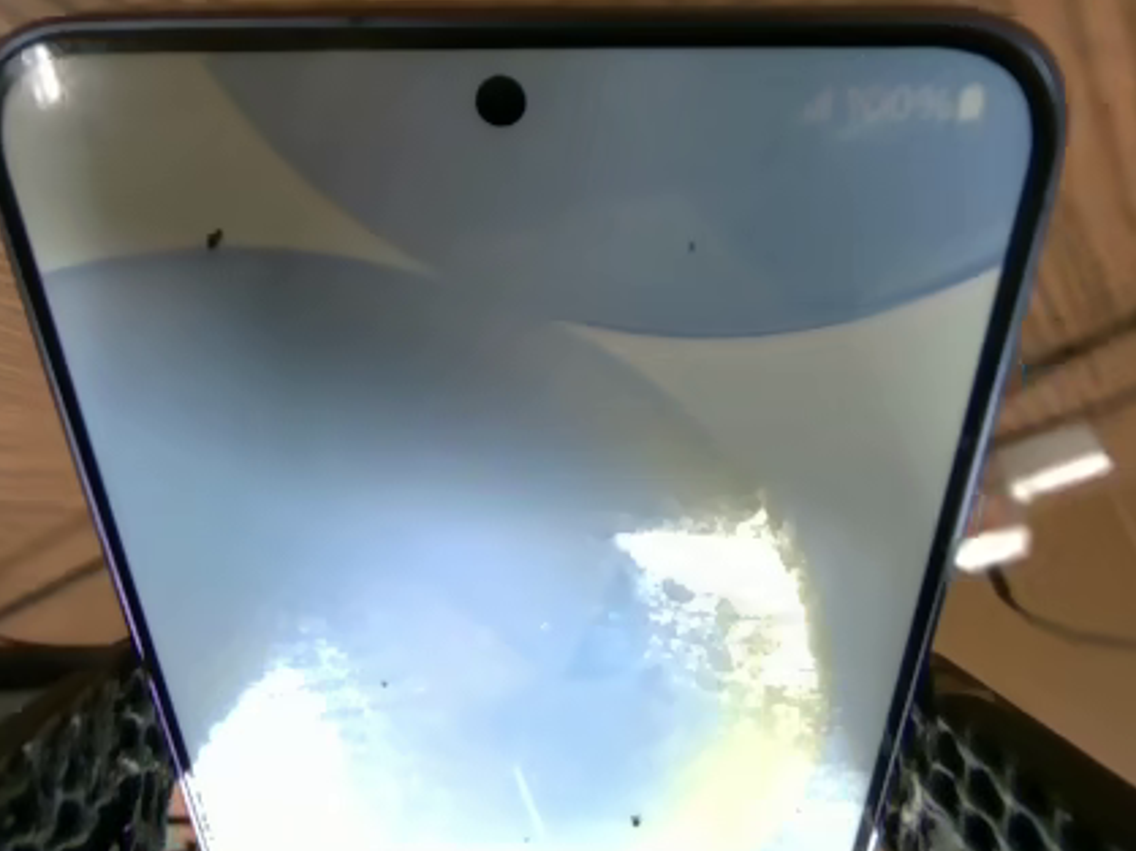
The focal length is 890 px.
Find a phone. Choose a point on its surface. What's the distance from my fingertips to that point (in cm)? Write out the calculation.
Where the fingertips would meet: pixel (537, 689), depth ≈ 9.5 cm
Phone: pixel (528, 292), depth ≈ 6.7 cm
Forward = object depth − fingertip depth = 6.7 − 9.5 = -2.8 cm
Right of the fingertips ≈ 0.0 cm
Down from the fingertips ≈ -4.0 cm
Total distance = √(forward² + right² + down²) = √((-2.8)² + 0.0² + (-4.0)²) = 4.9 cm
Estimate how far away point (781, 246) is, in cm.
6.4
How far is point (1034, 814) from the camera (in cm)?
6.6
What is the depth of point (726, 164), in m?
0.061
